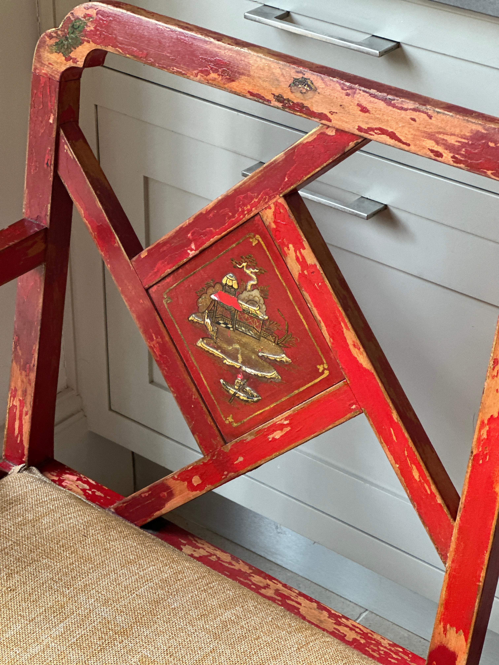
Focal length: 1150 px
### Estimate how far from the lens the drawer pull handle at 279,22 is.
1164 mm

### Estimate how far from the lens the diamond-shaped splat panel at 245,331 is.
1048 mm

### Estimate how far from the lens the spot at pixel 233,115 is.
1275 mm

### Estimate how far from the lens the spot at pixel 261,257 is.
1001 mm

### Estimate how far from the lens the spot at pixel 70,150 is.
1094 mm

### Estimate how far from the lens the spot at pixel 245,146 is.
1283 mm

